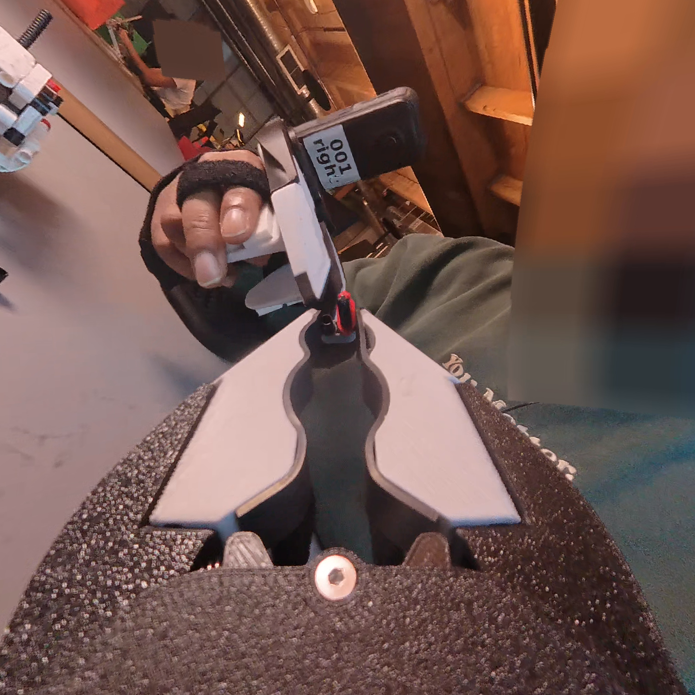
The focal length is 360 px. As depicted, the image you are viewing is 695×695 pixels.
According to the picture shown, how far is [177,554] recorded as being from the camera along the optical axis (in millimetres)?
58

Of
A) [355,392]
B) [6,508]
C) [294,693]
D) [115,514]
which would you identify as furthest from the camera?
[355,392]

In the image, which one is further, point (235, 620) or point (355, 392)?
point (355, 392)

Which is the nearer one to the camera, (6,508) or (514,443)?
(514,443)

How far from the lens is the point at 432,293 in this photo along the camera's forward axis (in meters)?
0.399

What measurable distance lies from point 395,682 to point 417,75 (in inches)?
184.58

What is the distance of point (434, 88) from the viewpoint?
3709 mm

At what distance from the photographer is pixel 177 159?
923 millimetres

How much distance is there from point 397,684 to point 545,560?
3.1 centimetres

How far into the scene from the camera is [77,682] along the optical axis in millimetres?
42

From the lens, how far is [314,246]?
0.164 metres

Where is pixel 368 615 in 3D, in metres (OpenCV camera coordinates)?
(0.003, 0.036, 0.048)

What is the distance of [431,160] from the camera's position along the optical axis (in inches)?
175.06

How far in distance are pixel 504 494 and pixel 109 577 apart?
0.069 meters

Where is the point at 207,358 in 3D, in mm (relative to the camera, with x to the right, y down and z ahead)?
(-134, 10, 344)

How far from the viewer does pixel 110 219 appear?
15.16 inches

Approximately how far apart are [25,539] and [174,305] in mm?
262

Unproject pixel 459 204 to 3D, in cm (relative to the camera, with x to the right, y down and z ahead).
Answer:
(151.7, -193.1, 484.2)

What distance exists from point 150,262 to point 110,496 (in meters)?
0.244

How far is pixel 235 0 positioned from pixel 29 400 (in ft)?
22.940

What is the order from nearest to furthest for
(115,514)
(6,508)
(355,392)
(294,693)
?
(294,693) < (115,514) < (6,508) < (355,392)

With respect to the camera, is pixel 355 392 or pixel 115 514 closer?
pixel 115 514

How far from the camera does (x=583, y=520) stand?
6.4 cm
